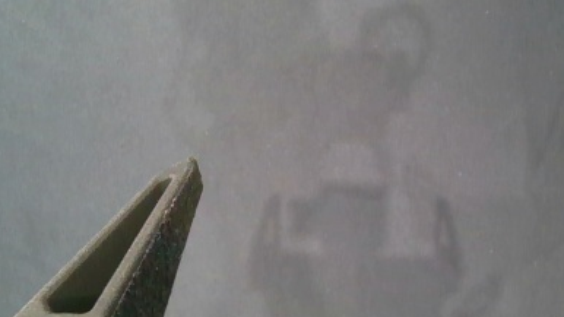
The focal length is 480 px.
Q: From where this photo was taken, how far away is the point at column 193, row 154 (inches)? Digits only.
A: 12.2
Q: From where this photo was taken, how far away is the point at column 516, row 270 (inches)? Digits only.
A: 11.3
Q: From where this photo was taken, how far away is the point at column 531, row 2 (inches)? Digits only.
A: 11.4
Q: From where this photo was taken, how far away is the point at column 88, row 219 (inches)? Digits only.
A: 12.4
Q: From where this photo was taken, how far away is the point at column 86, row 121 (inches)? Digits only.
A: 12.5
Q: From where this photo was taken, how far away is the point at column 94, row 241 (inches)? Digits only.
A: 3.8
